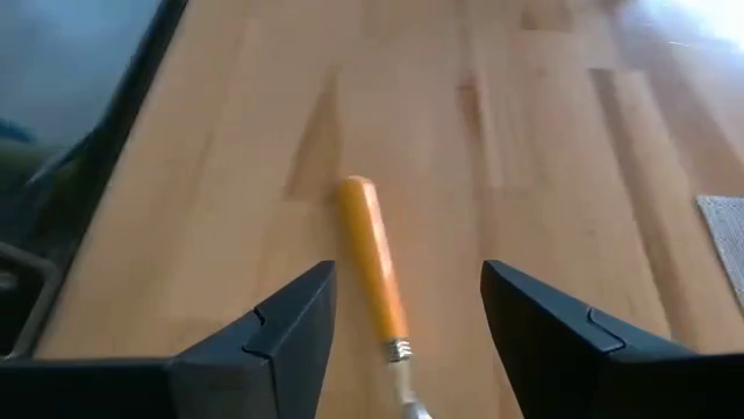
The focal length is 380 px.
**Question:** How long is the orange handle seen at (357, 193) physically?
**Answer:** 96 mm

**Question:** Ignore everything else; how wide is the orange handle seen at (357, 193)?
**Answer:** 19 mm

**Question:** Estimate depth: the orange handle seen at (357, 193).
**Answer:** 223 mm

